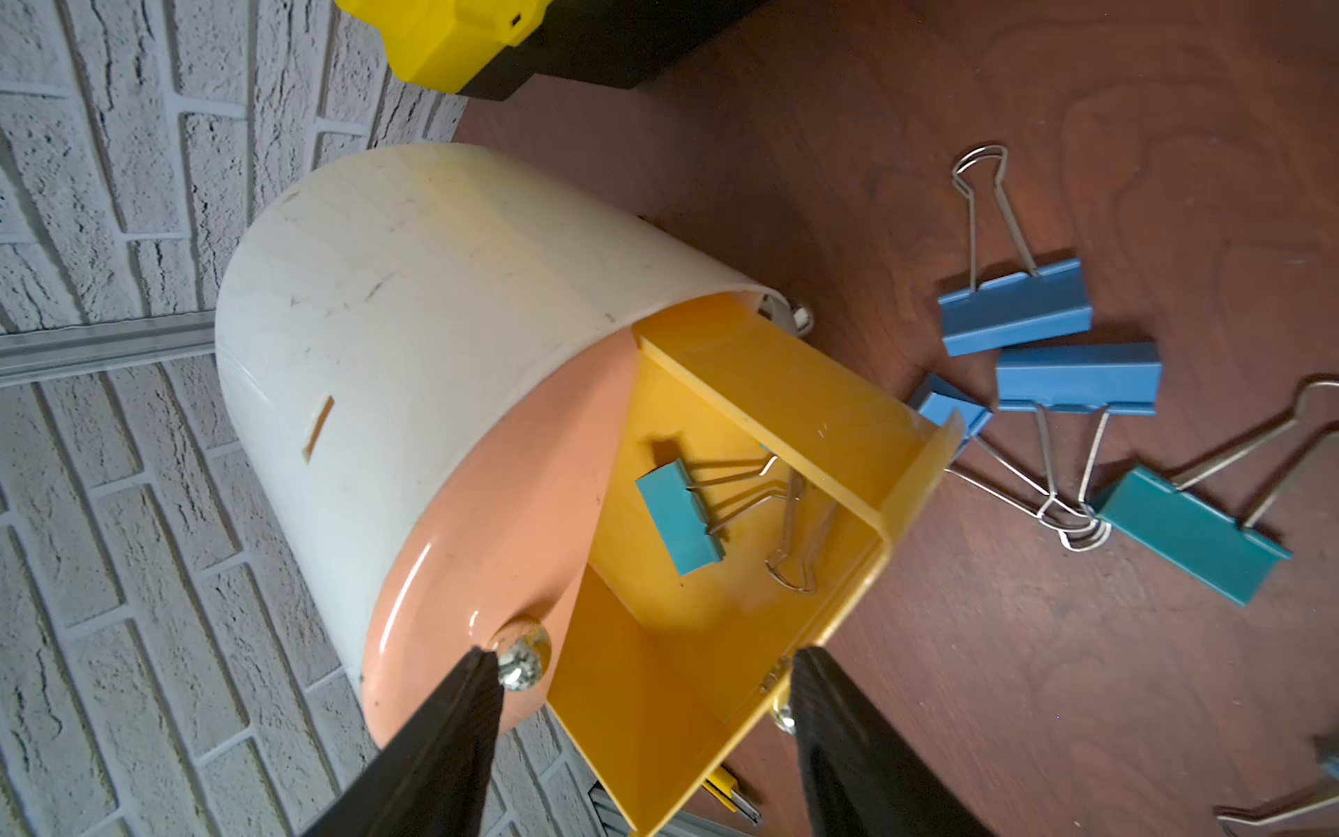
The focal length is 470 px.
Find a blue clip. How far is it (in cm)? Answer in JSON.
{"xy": [1025, 306], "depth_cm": 20.5}
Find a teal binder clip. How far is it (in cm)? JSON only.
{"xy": [1192, 533], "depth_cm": 18.9}
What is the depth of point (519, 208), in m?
0.177
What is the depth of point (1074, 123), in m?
0.189
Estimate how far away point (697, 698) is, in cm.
27.7
